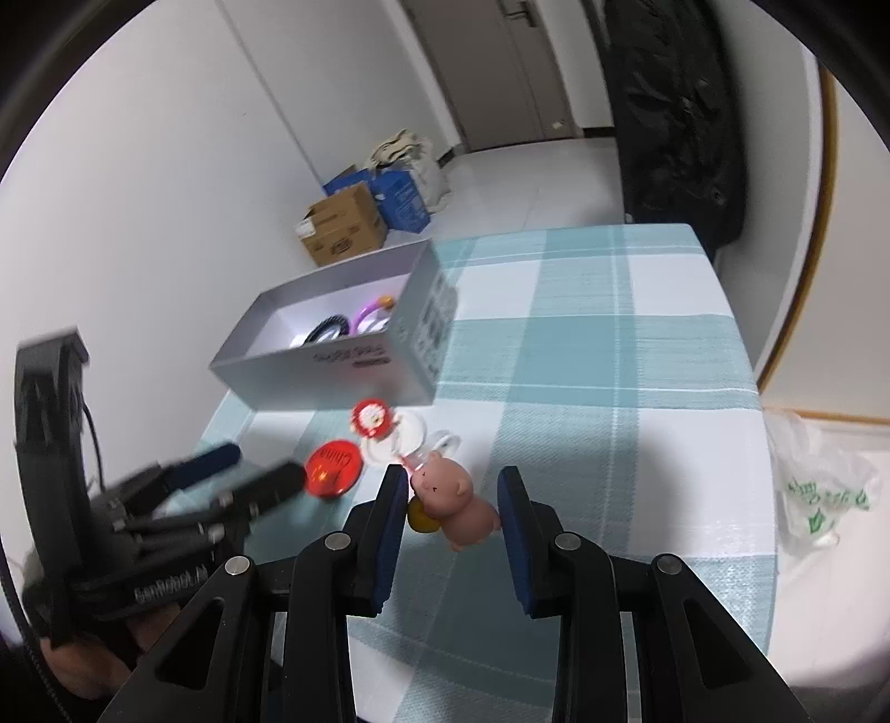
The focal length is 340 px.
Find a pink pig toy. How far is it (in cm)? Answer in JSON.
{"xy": [443, 485], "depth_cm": 10.9}
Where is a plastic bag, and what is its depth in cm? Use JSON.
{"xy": [406, 152], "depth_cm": 120.5}
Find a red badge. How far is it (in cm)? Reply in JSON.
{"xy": [335, 465], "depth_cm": 19.6}
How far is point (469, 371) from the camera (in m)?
0.216
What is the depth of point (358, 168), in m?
1.338
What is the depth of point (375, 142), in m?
1.423
